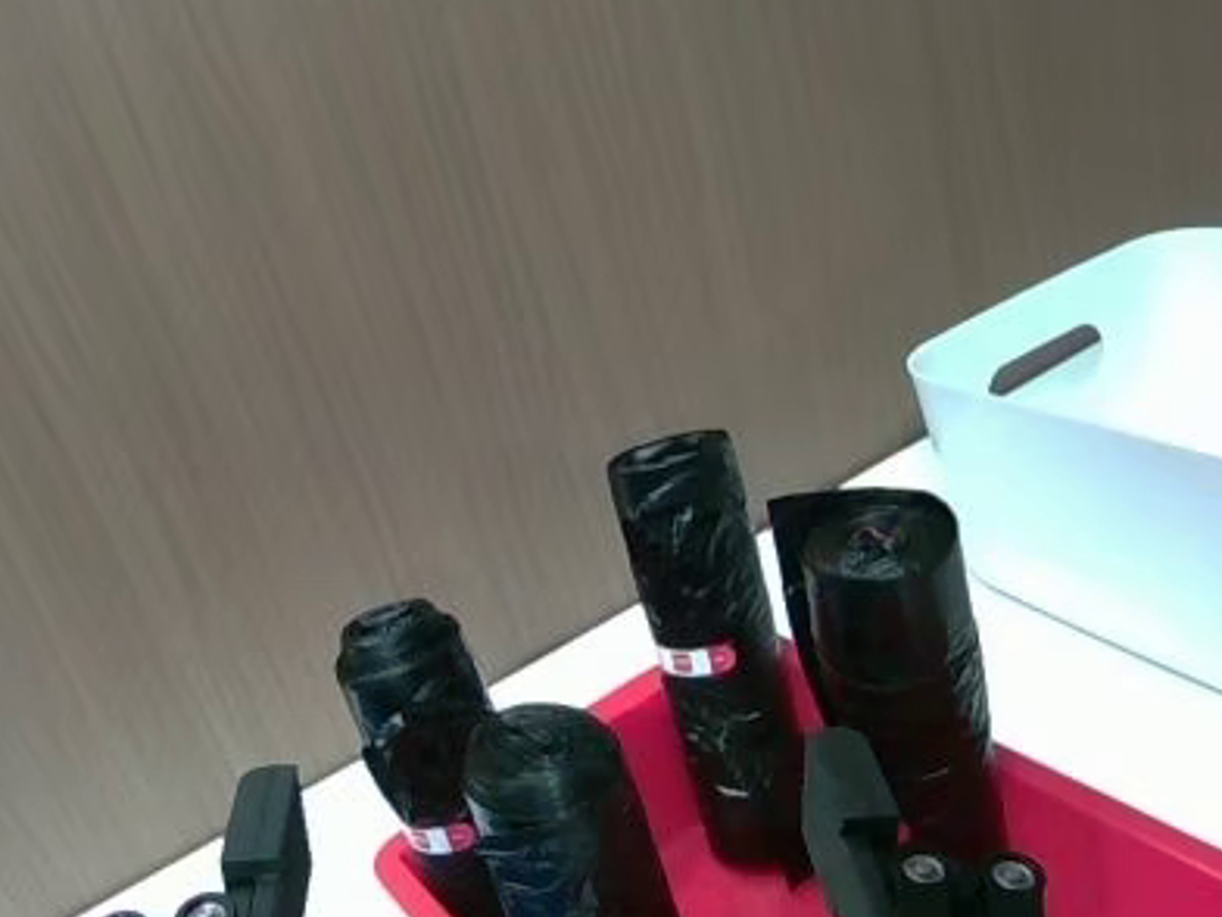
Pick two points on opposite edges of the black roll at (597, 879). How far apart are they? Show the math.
True size ~ 4.1 cm
Opposite edges: (505, 912), (658, 859)
Size in pixels = sqrt((658 - 505)**2 + (912 - 859)**2) = 162 px
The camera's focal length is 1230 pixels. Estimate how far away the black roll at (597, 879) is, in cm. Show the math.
Depth = focal length * true size / size in pixels = 1230 * 4.1 / 162 = 31.1 cm
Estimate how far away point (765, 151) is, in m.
0.660
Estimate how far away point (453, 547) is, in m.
0.619
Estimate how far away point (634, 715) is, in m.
0.469
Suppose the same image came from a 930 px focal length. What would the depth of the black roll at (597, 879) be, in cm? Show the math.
Depth = focal length * true size / size in pixels = 930 * 4.1 / 162 = 23.5 cm
